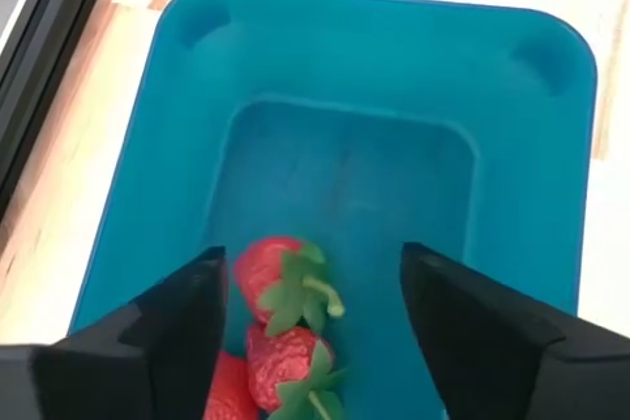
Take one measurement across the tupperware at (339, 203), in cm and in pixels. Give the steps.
True size ≈ 12.7 cm
Edges: (112, 181), (582, 228)
Size in the image = √((582 - 112)² + (228 - 181)²) = 472 px
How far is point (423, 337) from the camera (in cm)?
9.3
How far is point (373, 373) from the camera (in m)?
0.161
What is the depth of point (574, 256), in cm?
10.7
